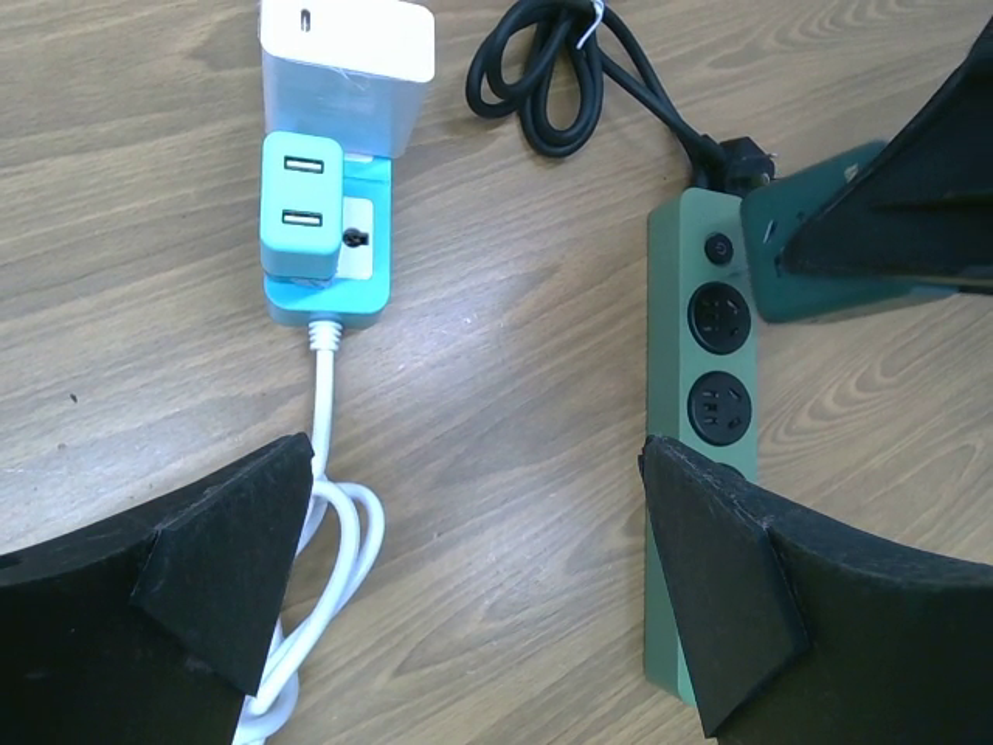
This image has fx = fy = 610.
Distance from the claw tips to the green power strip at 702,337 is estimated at 18 cm.
